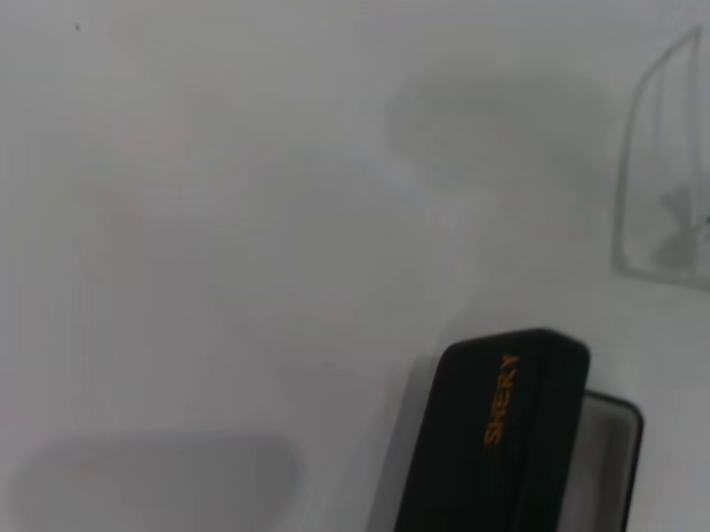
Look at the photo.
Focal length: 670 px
**Compared with pixel (629, 479), is pixel (545, 143) closer to the camera? Reply YES or NO.**
NO.

**Pixel (337, 134) further away than pixel (650, 470)? Reply YES or NO.**
YES.

**Estimate how far from the lens pixel (185, 307) is. No need to be exact.**
~0.29 m.

**Depth to pixel (229, 126), please. No need to be exact.**
~0.33 m.

